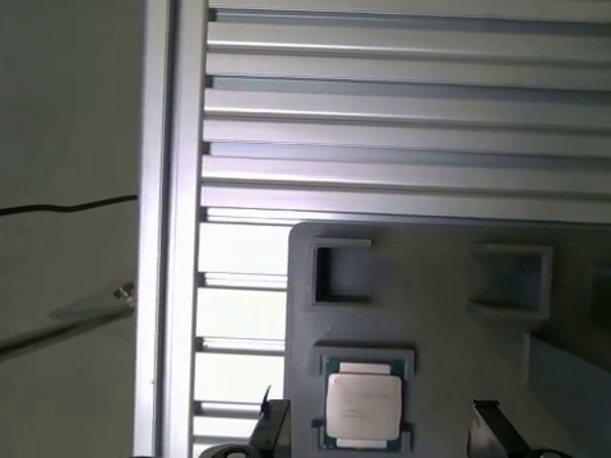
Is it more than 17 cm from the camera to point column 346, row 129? yes
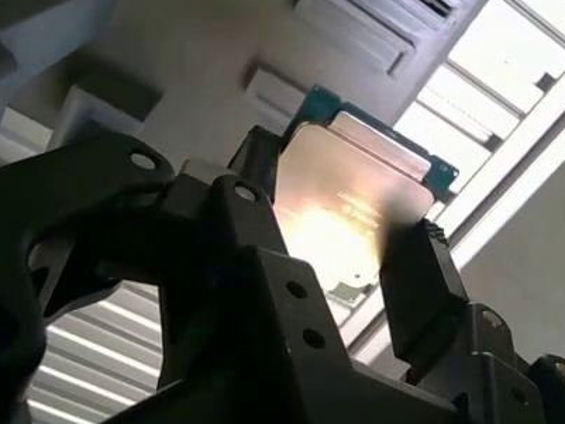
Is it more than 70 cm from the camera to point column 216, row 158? no
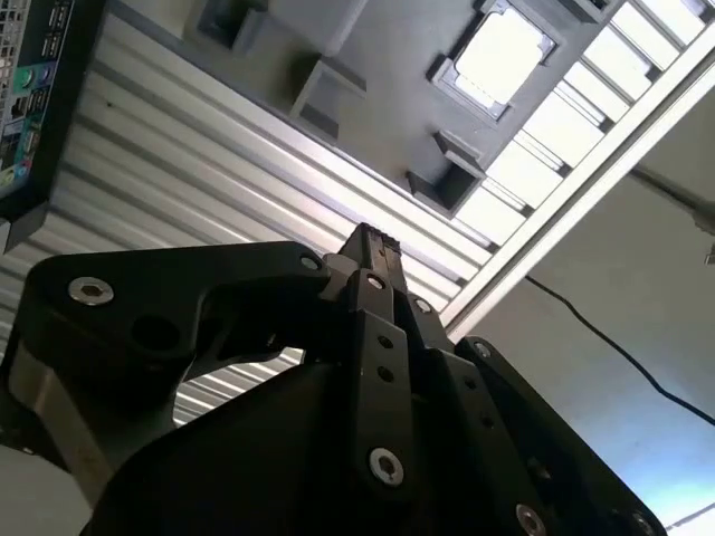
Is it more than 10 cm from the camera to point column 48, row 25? yes
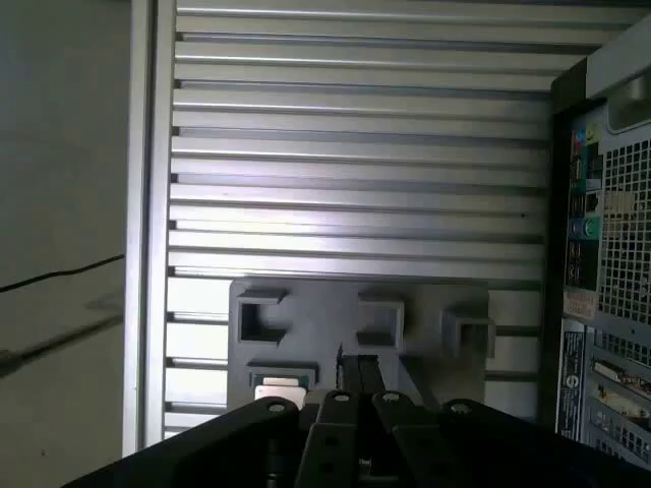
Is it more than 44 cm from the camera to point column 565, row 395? no
